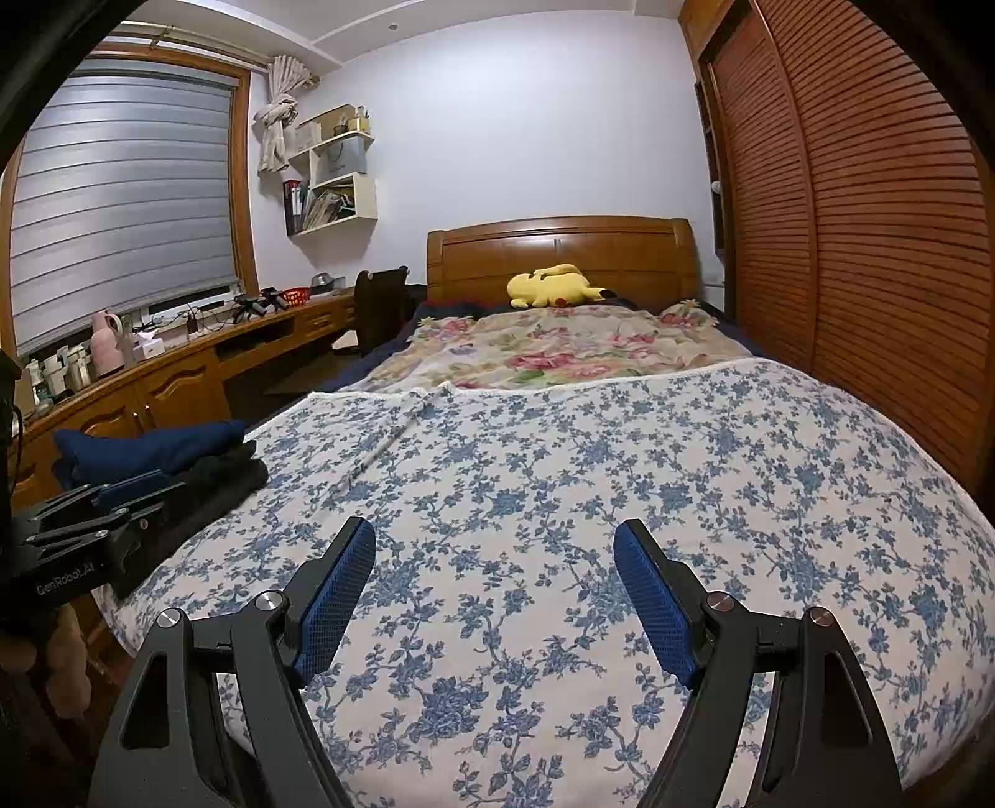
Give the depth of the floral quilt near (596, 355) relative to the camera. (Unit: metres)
1.132 metres.
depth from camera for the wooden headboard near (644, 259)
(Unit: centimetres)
168.1 centimetres.
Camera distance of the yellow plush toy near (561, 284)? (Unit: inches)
65.2 inches.
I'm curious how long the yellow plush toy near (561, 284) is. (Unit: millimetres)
367 millimetres.
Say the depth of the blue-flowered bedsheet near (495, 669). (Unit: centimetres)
26.7 centimetres.
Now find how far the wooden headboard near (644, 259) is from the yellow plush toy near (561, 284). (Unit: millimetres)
467 millimetres.
